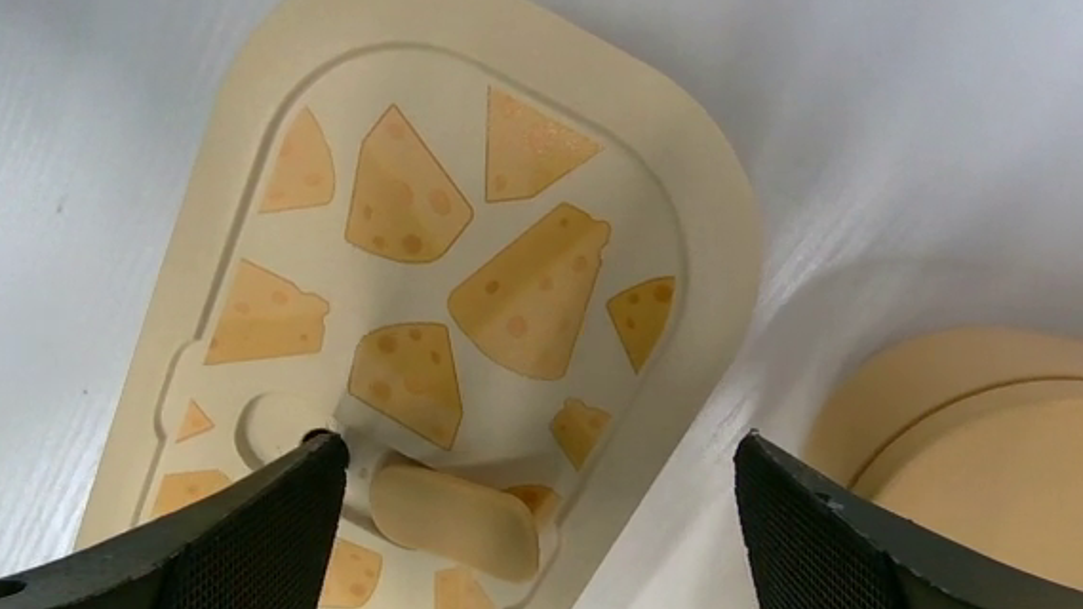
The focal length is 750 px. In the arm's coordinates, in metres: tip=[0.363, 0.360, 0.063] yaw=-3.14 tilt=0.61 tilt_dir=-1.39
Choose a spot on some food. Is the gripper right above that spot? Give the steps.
Food: at (522, 307)
Going straight down, the gripper lands at: (534, 442)
Offset right in the picture ≈ -0.002 m
Offset up in the picture ≈ 0.029 m
Picture right, in the arm's axes = (cos(yaw), sin(yaw)) = (cos(-3.14), sin(-3.14)) = (-1.000, -0.002)
Picture up, in the arm's axes = (-sin(yaw), cos(yaw)) = (0.002, -1.000)
Move = offset right × picture right + offset up × picture up = -0.002 × (-1.000, -0.002) + 0.029 × (0.002, -1.000) = (0.002, -0.029) m
Goal = tip + move = (0.363, 0.360) + (0.002, -0.029) = (0.365, 0.331) m
Length of the move = √(0.002² + (-0.029)²) = 0.029 m
Lined up (within 0.02 m)? 0.029 ≥ 0.02, so no
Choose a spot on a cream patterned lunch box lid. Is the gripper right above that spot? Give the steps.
Cream patterned lunch box lid: at (463, 248)
Going straight down, the gripper lands at: (534, 442)
Offset right in the picture ≈ -0.012 m
Offset up in the picture ≈ 0.039 m
Picture right, in the arm's axes = (cos(yaw), sin(yaw)) = (cos(-3.14), sin(-3.14)) = (-1.000, -0.002)
Picture up, in the arm's axes = (-sin(yaw), cos(yaw)) = (0.002, -1.000)
Move = offset right × picture right + offset up × picture up = -0.012 × (-1.000, -0.002) + 0.039 × (0.002, -1.000) = (0.012, -0.039) m
Goal = tip + move = (0.363, 0.360) + (0.012, -0.039) = (0.375, 0.321) m
Length of the move = √(0.012² + (-0.039)²) = 0.041 m
Lined up (within 0.02 m)? 0.041 ≥ 0.02, so no
